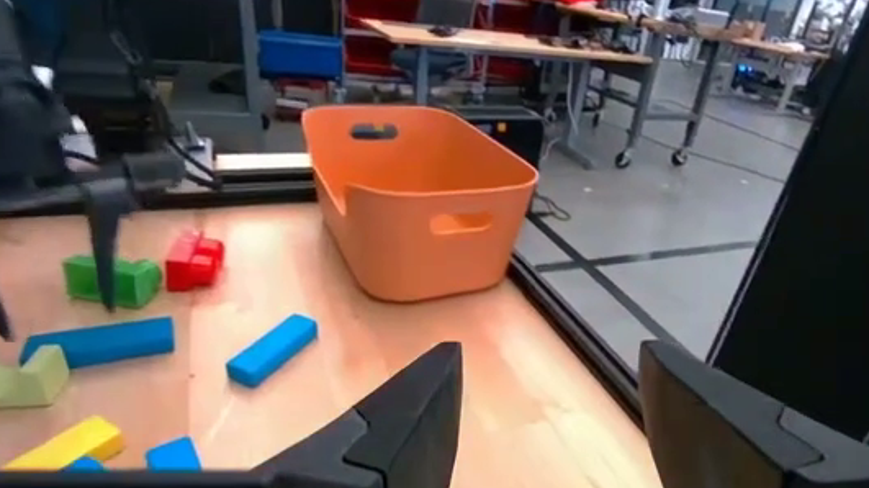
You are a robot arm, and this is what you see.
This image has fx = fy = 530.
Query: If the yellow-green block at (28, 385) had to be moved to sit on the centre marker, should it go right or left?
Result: right
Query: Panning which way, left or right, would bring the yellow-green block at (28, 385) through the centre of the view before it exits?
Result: left
